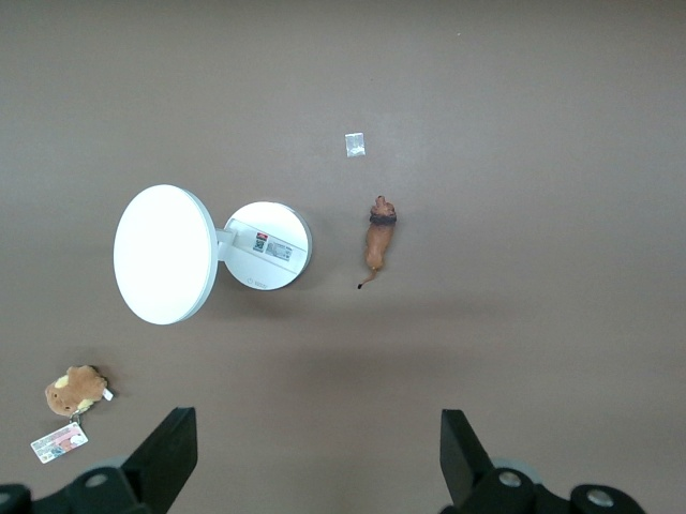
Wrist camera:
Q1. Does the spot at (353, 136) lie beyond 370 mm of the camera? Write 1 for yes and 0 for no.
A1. 1

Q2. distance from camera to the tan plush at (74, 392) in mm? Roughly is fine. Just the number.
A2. 587

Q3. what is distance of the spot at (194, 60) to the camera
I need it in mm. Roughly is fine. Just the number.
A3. 558

